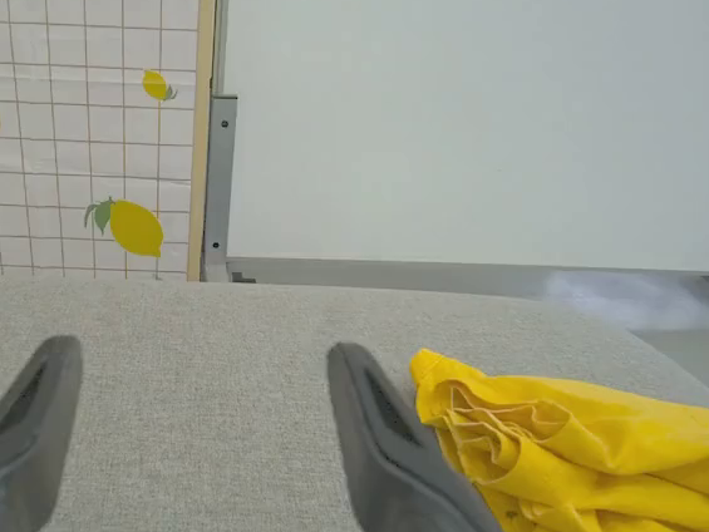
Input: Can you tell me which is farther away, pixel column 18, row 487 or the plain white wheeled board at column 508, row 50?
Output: The plain white wheeled board at column 508, row 50
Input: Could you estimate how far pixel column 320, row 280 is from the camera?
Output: 123.0 centimeters
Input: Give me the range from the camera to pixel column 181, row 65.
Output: 81.9 centimeters
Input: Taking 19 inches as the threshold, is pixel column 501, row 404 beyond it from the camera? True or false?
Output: False
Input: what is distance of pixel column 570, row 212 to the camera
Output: 127.9 centimeters
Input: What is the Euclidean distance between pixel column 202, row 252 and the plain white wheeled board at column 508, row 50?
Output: 59.1 centimeters
